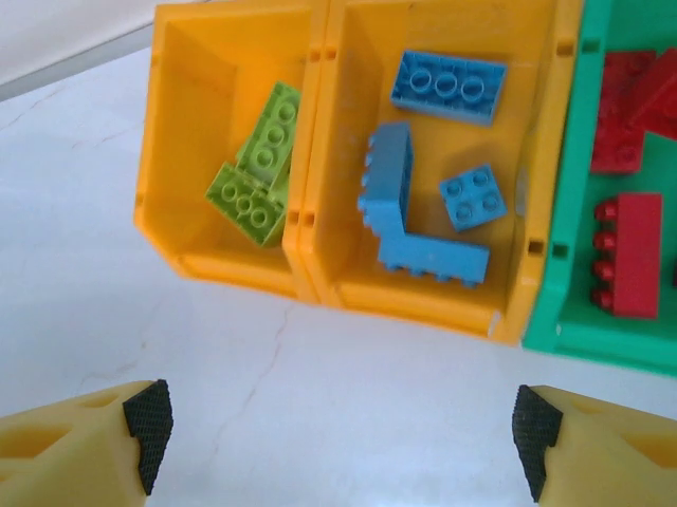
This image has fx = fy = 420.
Q: Suppose a robot must pull the red lego seen at column 630, row 217, not push it, so it ends up further off-centre in the image. Which side of the red lego seen at column 630, row 217 should the gripper hold, right or left?
A: right
Q: Would you disagree or agree with calling it a mistake to say the red lego seen at column 630, row 217 is right of the gripper from the camera's view?
A: disagree
